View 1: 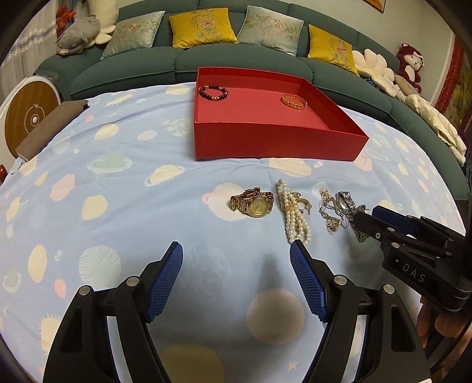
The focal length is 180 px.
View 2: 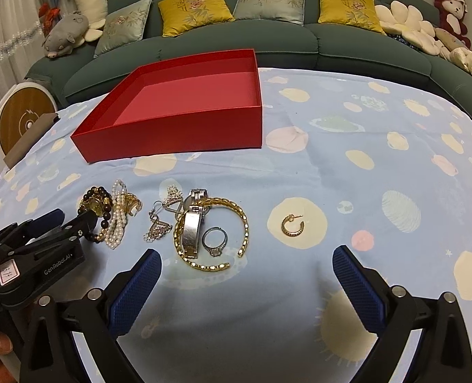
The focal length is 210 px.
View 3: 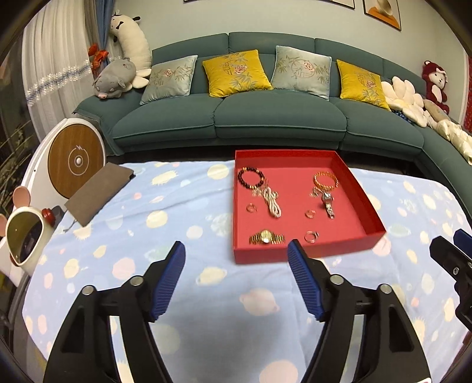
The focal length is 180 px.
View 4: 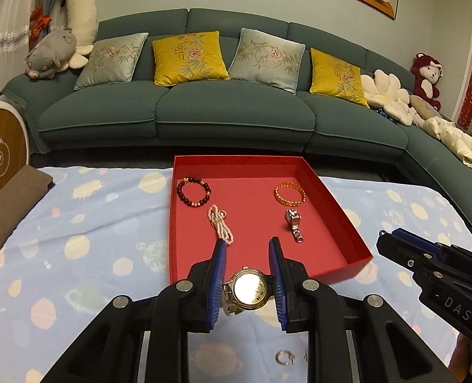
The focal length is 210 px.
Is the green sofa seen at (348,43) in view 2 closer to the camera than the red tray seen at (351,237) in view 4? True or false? False
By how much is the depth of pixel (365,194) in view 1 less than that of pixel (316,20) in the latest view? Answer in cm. 94.7 cm
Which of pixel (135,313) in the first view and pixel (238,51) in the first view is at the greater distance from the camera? Pixel (238,51) in the first view
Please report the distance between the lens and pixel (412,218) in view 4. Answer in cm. 36.0 cm
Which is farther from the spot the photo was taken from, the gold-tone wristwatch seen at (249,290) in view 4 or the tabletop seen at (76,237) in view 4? The tabletop
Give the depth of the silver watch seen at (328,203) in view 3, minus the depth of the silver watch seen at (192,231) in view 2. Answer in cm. 17.2 cm
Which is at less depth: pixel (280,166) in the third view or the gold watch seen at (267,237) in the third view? The gold watch seen at (267,237) in the third view
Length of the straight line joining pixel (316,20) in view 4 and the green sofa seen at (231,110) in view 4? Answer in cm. 120.1 cm
